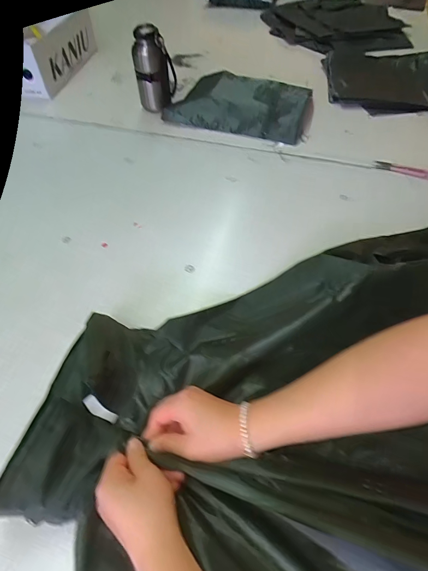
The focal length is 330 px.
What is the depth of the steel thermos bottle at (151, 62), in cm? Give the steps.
Endpoints: (144, 23), (161, 112)
True size ≈ 21.3 cm
Apparent size = √((161 - 144)² + (112 - 23)²) = 91 px
Depth = focal length × true size / apparent size = 330 × 21.3 / 91 = 77.2 cm
